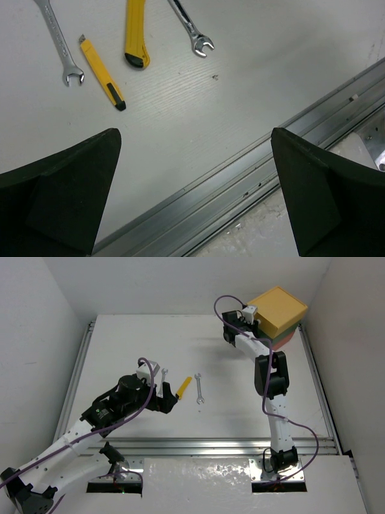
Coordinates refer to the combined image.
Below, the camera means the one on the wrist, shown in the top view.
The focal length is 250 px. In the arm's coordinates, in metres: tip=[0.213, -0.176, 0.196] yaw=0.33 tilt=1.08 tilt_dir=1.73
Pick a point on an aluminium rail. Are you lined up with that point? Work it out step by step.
Aluminium rail: at (255, 180)
Spot straight below the gripper: (156, 142)
Gap right in the image ≈ 0.147 m
Gap up in the image ≈ -0.056 m
Image right, in the arm's axes = (cos(yaw), sin(yaw)) = (cos(0.33), sin(0.33)) = (0.946, 0.324)
Image up, in the arm's axes = (-sin(yaw), cos(yaw)) = (-0.324, 0.946)
Move = gap right * image right + gap up * image up = 0.147 * (0.946, 0.324) + (-0.056) * (-0.324, 0.946) = (0.157, -0.005) m
Target = tip + move = (0.213, -0.176) + (0.157, -0.005) = (0.370, -0.181) m
Distance to move = sqrt(0.157^2 + (-0.005)^2) = 0.157 m
Lined up (within 0.02 m)? 0.157 >= 0.02, so no
